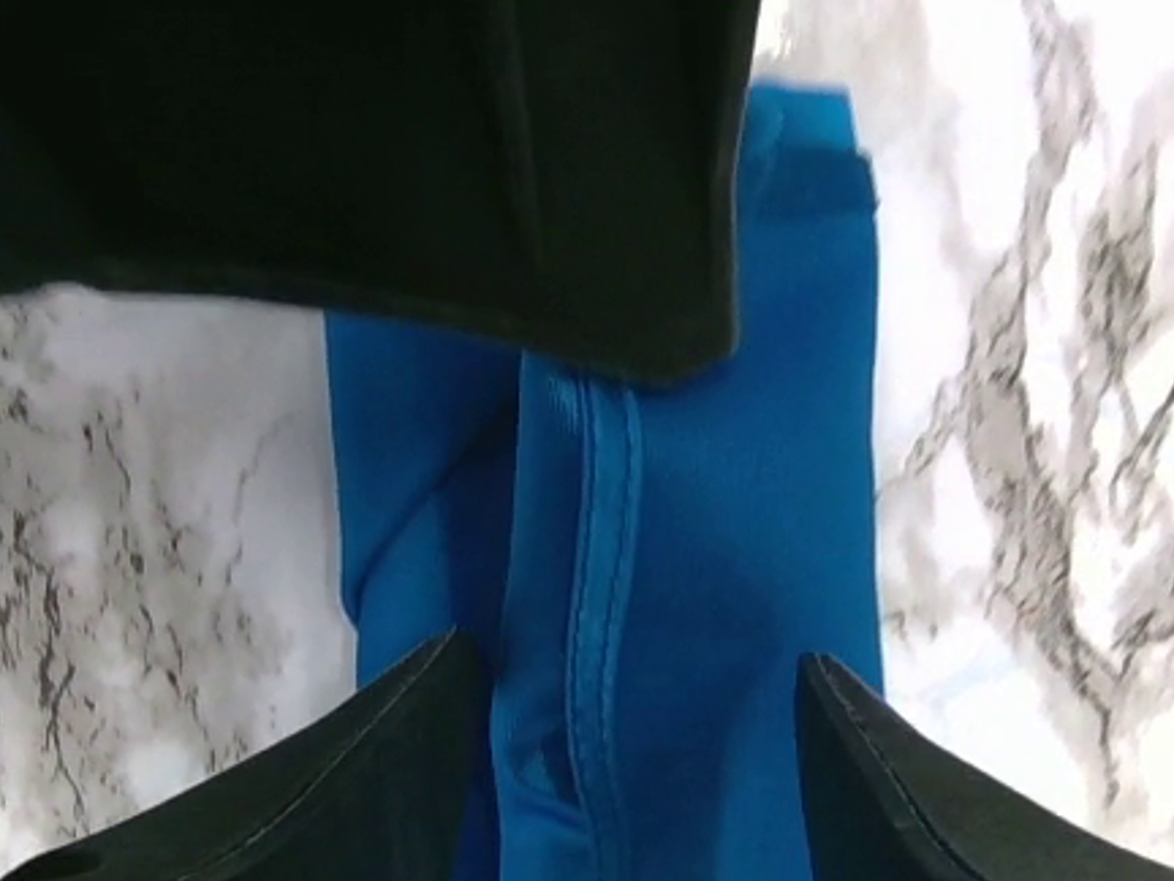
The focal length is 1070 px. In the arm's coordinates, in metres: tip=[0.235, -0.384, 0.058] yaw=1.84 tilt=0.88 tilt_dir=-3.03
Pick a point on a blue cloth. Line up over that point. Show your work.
Blue cloth: pixel (645, 553)
Where the gripper would land: (625, 678)
Offset right in the image ≈ 0.003 m
Offset up in the image ≈ 0.018 m
Image right, in the arm's axes = (cos(yaw), sin(yaw)) = (cos(1.84), sin(1.84)) = (-0.266, 0.964)
Image up, in the arm's axes = (-sin(yaw), cos(yaw)) = (-0.964, -0.266)
Move = offset right * image right + offset up * image up = 0.003 * (-0.266, 0.964) + 0.018 * (-0.964, -0.266) = (-0.018, -0.002) m
Goal = tip + move = (0.235, -0.384) + (-0.018, -0.002) = (0.217, -0.386) m
Length of the move = sqrt((-0.018)^2 + (-0.002)^2) = 0.018 m
Lined up to begin with (within 0.02 m)? 0.018 < 0.02, so yes
